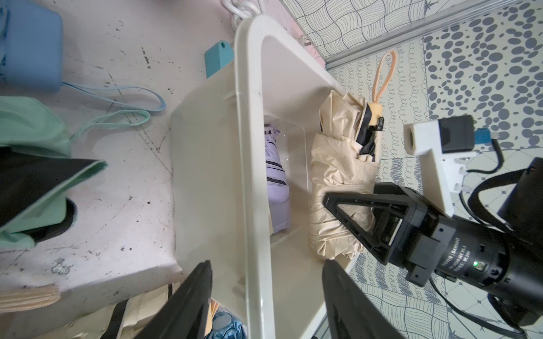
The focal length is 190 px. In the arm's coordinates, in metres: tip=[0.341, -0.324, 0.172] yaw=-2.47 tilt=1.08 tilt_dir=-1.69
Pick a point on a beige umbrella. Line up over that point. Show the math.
Beige umbrella: at (338, 164)
Spot straight below the gripper: (250, 268)
Error right in the picture ≈ 0.130 m
Error up in the picture ≈ 0.073 m
Picture right, in the arm's axes = (cos(yaw), sin(yaw)) = (cos(-2.47), sin(-2.47)) = (-0.783, -0.622)
Picture up, in the arm's axes = (-sin(yaw), cos(yaw)) = (0.622, -0.783)
Move = error right × picture right + error up × picture up = 0.130 × (-0.783, -0.622) + 0.073 × (0.622, -0.783) = (-0.056, -0.138) m
Target = tip + move = (0.341, -0.324) + (-0.056, -0.138) = (0.285, -0.462) m
Length of the move = √((-0.056)² + (-0.138)²) = 0.149 m
Lined up before the move (within 0.02 m)? 0.149 ≥ 0.02, so no
